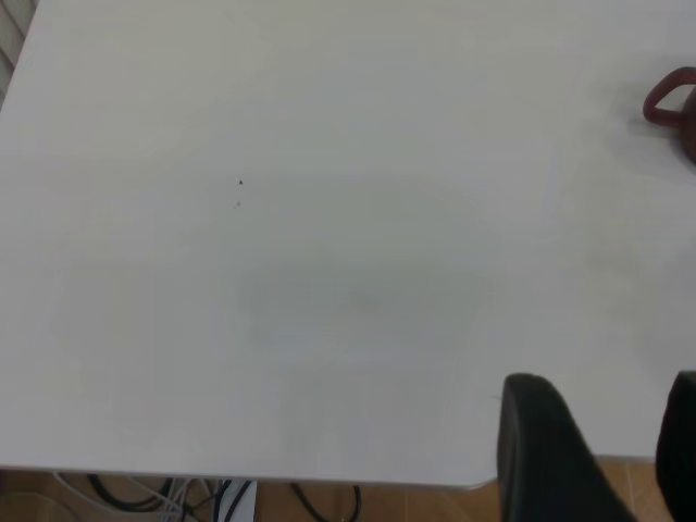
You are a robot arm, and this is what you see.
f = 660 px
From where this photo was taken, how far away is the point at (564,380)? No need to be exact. Roughly 0.47 m.
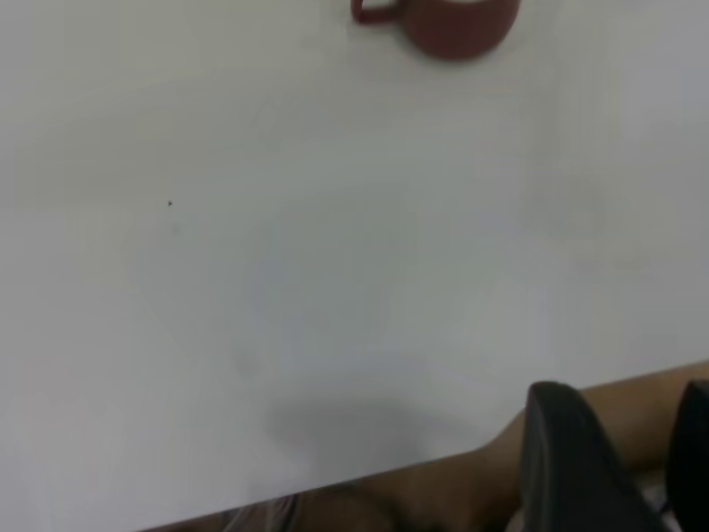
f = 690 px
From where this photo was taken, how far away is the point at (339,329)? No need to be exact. Roughly 0.50 m.
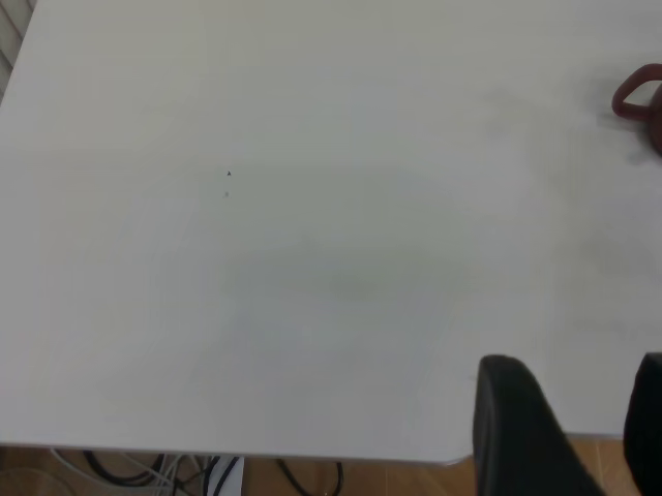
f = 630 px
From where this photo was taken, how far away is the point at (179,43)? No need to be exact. Roughly 0.60 m.
